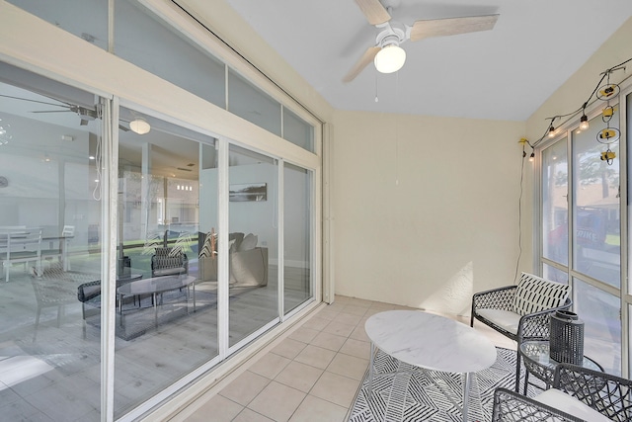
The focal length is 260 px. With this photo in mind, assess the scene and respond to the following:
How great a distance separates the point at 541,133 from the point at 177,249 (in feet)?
13.8

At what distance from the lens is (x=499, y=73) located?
2574mm

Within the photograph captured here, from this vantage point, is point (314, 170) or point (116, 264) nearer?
point (116, 264)

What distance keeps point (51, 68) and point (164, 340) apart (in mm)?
2023

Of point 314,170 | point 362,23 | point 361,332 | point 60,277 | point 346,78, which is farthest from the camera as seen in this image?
point 314,170

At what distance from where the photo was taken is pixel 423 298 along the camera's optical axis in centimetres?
394

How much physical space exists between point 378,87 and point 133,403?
3.85 meters

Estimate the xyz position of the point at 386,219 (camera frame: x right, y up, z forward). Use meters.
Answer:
(1.15, -0.14, 4.16)

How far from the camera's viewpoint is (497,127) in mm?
3564

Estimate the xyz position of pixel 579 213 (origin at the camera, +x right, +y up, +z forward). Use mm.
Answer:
(2588, -29, 2516)

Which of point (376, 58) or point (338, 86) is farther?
point (338, 86)

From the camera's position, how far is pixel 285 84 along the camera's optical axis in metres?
3.09

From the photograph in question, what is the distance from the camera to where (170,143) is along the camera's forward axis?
203 cm

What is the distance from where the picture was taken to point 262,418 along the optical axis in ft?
6.02

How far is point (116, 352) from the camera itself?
1.68 meters

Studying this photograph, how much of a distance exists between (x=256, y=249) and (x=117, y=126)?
1786mm

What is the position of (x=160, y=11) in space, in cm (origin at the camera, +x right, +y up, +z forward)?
(-109, 140, 179)

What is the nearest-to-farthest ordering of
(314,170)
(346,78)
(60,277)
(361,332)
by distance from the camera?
1. (60,277)
2. (346,78)
3. (361,332)
4. (314,170)

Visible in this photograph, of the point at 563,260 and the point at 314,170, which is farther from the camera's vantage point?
the point at 314,170

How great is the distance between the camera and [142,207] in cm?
185

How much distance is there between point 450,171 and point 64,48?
13.5 feet

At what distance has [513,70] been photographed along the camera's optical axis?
2.49 metres

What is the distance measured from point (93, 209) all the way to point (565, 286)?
374cm
